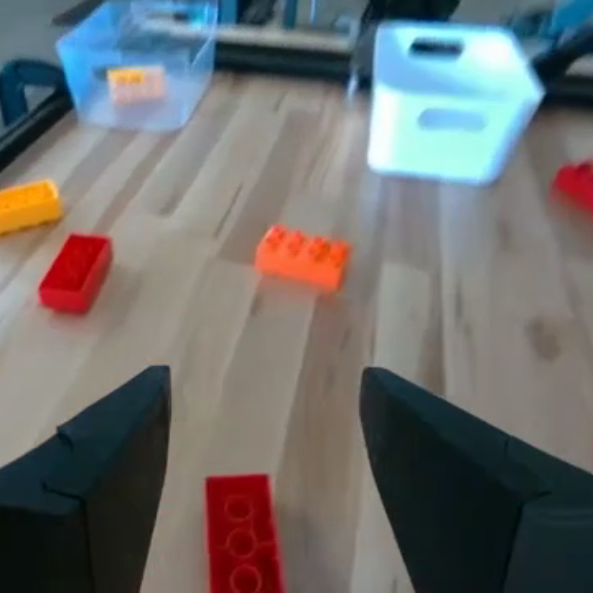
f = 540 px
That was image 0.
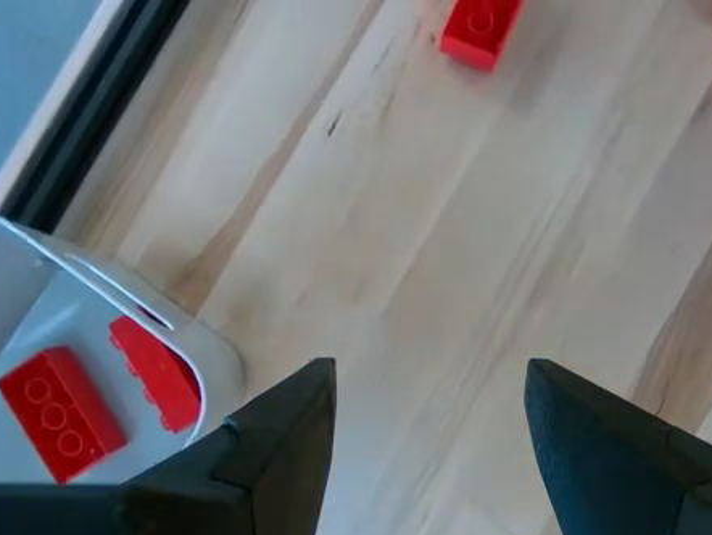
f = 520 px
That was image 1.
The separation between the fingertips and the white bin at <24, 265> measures 25cm.
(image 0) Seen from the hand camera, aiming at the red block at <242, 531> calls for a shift down.
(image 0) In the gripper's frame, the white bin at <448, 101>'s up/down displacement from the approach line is 6cm up.
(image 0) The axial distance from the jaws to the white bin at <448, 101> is 38cm.
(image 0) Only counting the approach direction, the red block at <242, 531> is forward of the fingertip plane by 10cm.
